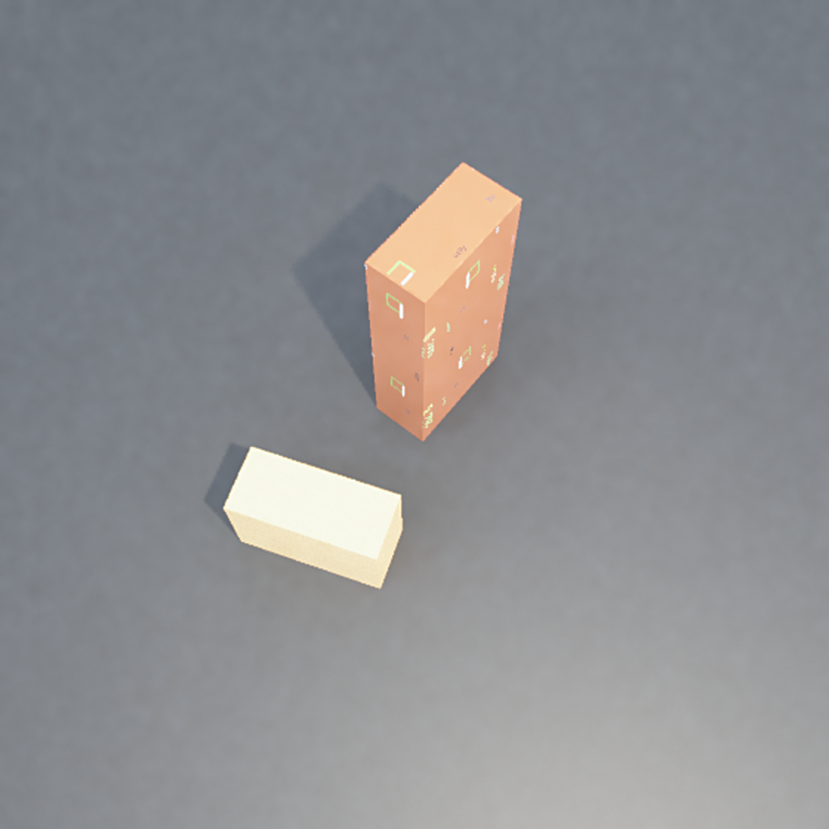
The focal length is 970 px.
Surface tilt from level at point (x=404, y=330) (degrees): 90
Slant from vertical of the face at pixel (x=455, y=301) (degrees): 0
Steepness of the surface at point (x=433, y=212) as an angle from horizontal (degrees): 0
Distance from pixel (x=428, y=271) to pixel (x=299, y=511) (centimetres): 13
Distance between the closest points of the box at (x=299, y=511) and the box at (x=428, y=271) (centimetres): 5
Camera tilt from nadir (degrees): 25
